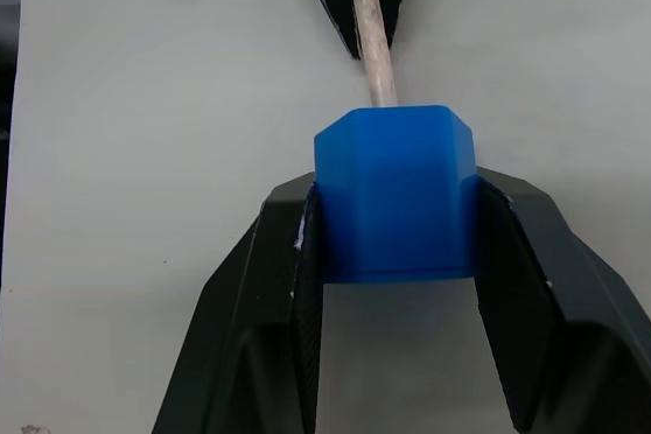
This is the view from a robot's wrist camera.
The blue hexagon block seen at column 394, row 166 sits 78 mm from the camera.
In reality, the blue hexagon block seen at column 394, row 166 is 28 mm wide.
